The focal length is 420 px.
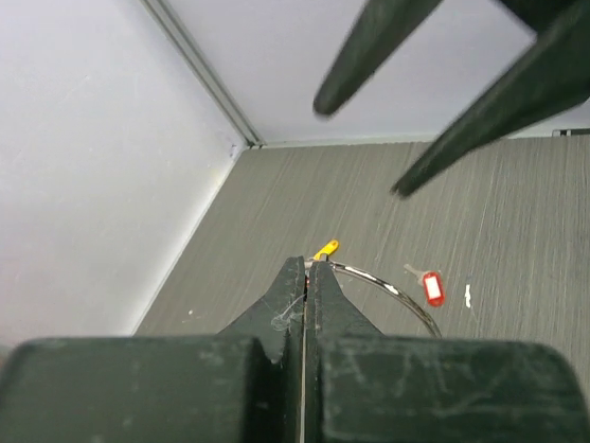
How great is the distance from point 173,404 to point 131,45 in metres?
0.834

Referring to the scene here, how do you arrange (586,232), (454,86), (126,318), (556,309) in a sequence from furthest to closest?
(126,318), (454,86), (586,232), (556,309)

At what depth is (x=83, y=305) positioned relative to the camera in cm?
70.7

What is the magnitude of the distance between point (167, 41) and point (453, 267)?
665 mm

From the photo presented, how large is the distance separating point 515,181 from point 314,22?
40.4cm

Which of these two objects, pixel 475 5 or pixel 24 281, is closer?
pixel 475 5

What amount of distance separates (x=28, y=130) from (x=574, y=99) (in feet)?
2.332

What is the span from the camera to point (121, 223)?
0.753 meters

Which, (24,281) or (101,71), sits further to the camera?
(101,71)

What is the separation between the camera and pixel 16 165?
61.6cm

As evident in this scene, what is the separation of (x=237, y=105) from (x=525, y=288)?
0.684 meters

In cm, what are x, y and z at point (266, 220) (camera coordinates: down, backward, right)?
(-0.1, -77.5, -5.2)

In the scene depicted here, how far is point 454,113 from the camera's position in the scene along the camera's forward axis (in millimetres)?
703

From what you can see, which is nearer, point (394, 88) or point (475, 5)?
point (475, 5)

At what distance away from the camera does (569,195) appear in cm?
53.1

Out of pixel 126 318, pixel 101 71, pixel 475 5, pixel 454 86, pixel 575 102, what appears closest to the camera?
pixel 575 102

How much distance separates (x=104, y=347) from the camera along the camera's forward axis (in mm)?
36

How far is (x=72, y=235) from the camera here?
687 mm

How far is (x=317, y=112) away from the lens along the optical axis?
12.7cm

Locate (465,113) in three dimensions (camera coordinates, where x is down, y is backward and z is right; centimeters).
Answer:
(-2.8, -10.6, 4.4)

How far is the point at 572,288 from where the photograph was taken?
0.462 metres

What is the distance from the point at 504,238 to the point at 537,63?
498mm

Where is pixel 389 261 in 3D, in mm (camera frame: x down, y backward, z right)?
(58, -599, 137)
